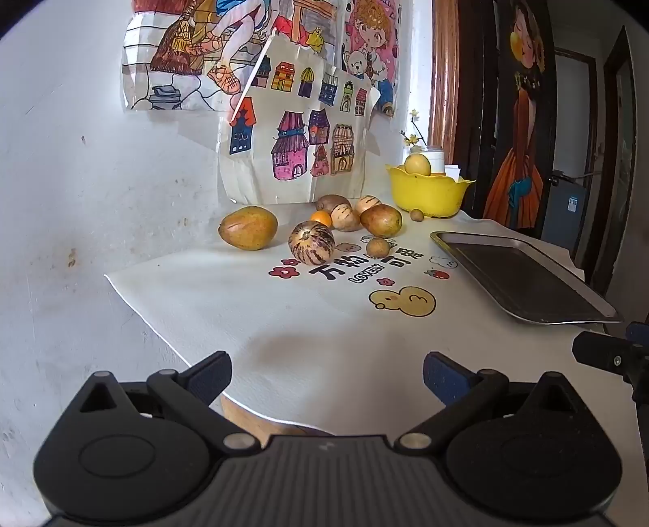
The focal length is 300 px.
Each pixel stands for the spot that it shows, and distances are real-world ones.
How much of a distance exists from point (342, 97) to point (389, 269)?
1.198 ft

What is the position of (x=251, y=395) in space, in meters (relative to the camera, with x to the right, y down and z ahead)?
(-0.042, 0.064, 0.154)

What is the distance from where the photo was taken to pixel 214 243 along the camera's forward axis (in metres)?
0.369

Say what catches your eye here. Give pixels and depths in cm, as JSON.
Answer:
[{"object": "mango", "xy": [248, 227], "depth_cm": 33.4}, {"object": "small brown fruit", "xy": [377, 247], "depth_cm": 36.6}, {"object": "striped melon", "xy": [311, 242], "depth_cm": 30.7}, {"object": "empty metal tray", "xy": [523, 276], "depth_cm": 35.6}, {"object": "yellow fruit", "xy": [418, 165], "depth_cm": 56.9}, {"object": "yellow bowl", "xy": [426, 195], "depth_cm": 60.3}]

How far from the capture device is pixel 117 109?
0.707ft

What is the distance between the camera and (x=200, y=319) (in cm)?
21.6

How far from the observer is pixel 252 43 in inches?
12.02

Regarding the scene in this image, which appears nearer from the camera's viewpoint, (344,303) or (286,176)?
(344,303)

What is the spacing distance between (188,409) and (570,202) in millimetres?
2205

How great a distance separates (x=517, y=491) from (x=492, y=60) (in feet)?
3.949

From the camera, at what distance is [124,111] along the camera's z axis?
0.223 meters

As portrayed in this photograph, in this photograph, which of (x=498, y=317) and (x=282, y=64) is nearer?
(x=498, y=317)

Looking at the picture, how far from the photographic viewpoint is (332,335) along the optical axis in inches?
8.40

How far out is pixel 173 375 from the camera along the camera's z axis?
0.089 metres

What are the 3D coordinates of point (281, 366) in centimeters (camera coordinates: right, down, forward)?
(-2.8, 5.3, 17.9)

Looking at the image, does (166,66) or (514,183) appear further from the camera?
(514,183)

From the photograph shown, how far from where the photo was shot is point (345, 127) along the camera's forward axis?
0.525 m

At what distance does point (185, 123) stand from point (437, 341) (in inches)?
13.73
